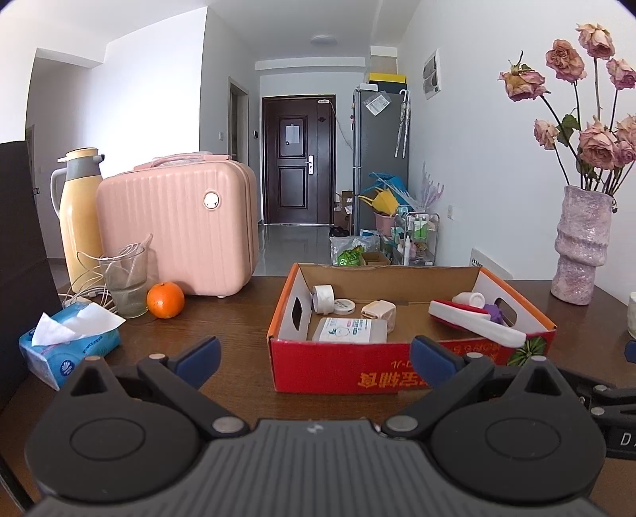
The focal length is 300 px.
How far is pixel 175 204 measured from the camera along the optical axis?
0.446m

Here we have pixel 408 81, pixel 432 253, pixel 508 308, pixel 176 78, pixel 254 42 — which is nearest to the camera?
pixel 508 308

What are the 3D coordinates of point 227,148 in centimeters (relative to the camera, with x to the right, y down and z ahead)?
(-105.7, -138.5, 322.9)

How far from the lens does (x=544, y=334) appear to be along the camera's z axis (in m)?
0.259

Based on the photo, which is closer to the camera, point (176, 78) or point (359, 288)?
point (359, 288)

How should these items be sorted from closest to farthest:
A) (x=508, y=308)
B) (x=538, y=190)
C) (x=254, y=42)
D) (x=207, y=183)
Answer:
1. (x=508, y=308)
2. (x=207, y=183)
3. (x=538, y=190)
4. (x=254, y=42)

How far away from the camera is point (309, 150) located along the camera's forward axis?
4.502m

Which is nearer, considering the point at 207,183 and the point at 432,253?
the point at 207,183

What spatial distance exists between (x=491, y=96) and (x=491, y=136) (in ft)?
0.680

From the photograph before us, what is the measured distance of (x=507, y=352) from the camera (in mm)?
266

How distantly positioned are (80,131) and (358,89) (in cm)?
319.5

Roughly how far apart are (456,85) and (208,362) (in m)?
2.004

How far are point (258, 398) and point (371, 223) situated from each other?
284.7 cm

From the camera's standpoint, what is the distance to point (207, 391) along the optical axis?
291 mm

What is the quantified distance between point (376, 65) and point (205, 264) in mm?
3704

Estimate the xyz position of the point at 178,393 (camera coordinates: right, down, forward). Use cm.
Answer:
(-3.7, 3.5, 6.9)

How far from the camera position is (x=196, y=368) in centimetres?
10.8

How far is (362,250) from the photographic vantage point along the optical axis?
2.673m

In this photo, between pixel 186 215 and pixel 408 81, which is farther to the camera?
pixel 408 81

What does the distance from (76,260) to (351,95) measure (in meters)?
4.614

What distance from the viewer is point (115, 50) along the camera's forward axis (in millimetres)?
2076

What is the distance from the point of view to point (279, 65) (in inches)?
148.92

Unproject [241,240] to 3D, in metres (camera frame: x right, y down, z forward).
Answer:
(-0.123, -0.041, 0.478)
